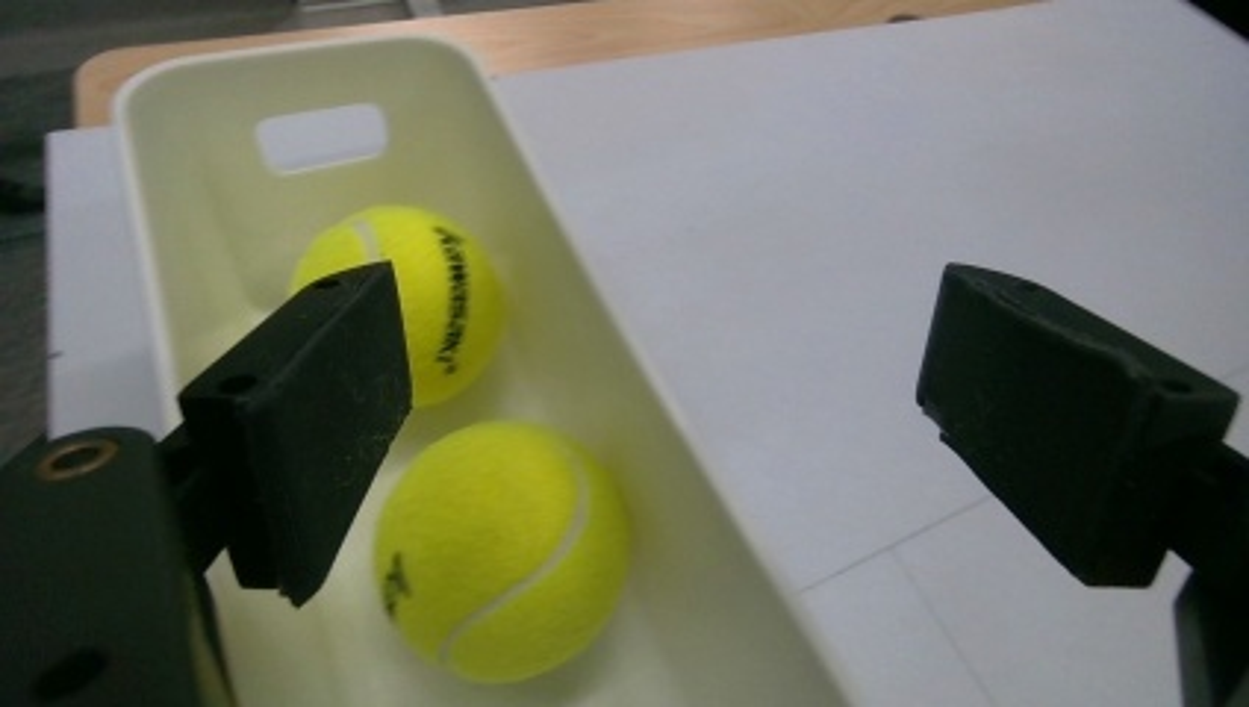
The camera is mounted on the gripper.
Suppose a sheet of paper hides the photo's right half. Would most of the white plastic bin seen at column 184, row 136 be hidden? Return JSON.

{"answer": "no"}

If this photo were cut into a left photo and a right photo, which one, left or right, would the white plastic bin seen at column 184, row 136 mostly fit into? Return JSON.

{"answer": "left"}

